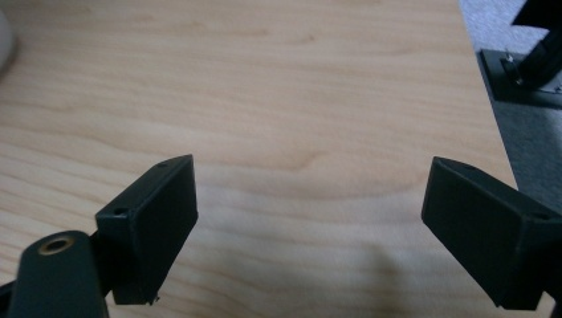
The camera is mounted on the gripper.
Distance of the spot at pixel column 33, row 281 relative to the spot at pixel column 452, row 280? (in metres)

0.128

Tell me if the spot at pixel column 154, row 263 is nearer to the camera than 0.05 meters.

Nope

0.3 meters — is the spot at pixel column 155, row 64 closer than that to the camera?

Yep

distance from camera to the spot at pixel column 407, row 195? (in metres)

0.131

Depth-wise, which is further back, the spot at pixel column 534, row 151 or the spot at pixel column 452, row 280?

spot at pixel column 534, row 151

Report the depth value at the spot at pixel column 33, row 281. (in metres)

0.050

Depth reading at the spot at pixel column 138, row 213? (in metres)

0.062

